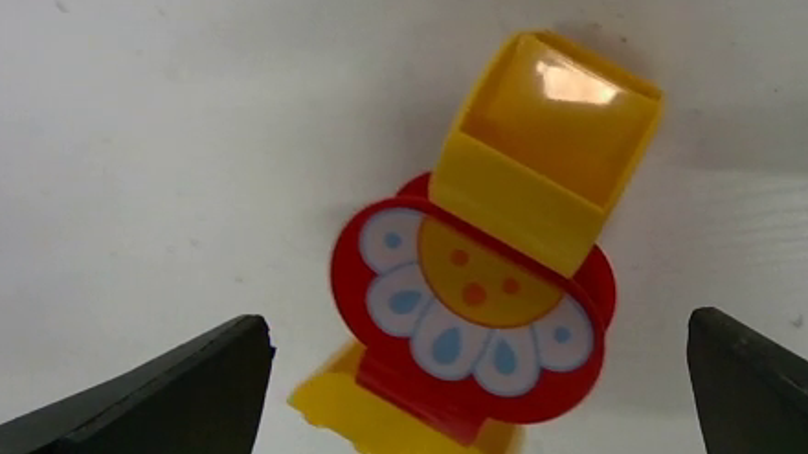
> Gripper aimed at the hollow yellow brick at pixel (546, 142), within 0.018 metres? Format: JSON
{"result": false}
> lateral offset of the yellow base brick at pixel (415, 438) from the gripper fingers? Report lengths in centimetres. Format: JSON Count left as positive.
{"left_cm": 1.7}
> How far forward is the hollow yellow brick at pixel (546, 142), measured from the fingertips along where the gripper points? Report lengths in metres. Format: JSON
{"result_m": 0.015}
